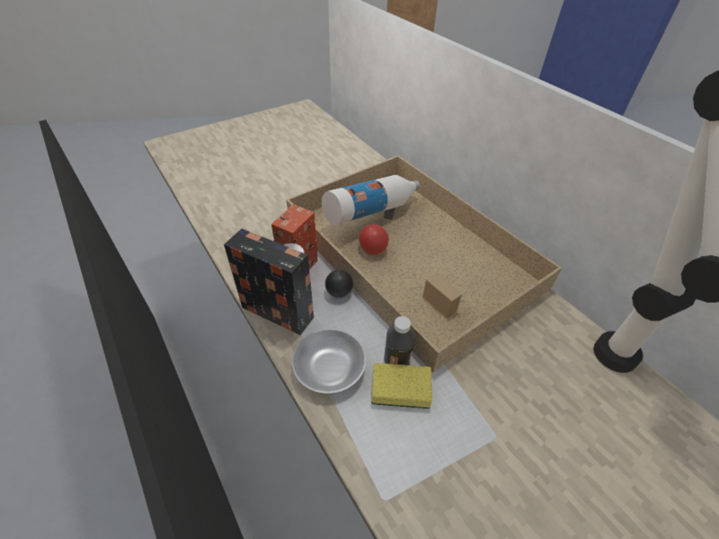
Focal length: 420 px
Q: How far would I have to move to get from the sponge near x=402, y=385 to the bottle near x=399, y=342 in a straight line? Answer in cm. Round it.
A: 9 cm.
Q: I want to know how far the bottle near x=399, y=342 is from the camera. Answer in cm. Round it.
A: 80 cm.
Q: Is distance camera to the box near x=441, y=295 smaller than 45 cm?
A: No.
